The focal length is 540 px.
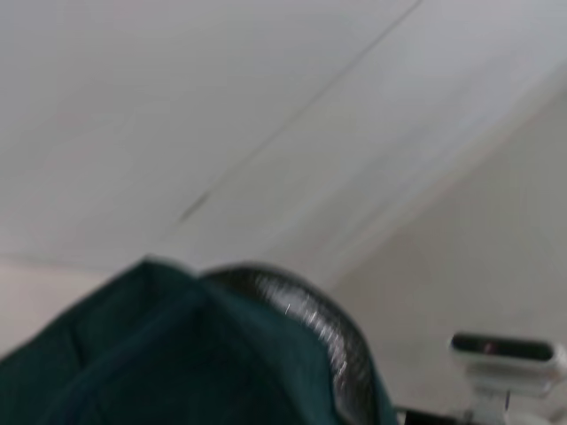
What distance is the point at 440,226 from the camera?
65.64 inches

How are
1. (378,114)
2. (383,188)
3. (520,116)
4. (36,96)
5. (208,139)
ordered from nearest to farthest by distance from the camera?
(36,96) → (208,139) → (378,114) → (383,188) → (520,116)

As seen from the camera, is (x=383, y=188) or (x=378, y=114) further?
(x=383, y=188)

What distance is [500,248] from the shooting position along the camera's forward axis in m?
1.620

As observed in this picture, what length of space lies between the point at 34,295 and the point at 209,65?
26.1 cm

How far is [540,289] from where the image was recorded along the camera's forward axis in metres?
1.579

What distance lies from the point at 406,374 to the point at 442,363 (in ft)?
0.363

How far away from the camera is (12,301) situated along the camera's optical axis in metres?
0.461

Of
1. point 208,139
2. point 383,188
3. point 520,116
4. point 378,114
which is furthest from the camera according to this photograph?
point 520,116

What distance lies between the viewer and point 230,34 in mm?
448

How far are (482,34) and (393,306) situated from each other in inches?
39.93

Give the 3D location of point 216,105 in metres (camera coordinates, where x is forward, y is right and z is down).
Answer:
(0.509, -0.057, -0.103)

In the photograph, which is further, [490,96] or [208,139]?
[490,96]

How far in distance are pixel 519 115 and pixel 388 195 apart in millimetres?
562

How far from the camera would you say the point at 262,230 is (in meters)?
0.841

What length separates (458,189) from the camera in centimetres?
167.0

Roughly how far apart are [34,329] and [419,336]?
136.3 centimetres

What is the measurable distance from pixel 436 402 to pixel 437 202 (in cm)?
59.8

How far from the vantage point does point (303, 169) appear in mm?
758

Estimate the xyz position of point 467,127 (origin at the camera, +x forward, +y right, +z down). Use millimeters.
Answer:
(1187, 414, -191)

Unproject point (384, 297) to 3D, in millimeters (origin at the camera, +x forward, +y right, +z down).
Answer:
(1672, 329, 254)

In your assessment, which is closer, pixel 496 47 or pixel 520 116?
pixel 496 47

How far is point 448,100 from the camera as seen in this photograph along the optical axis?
94.8cm
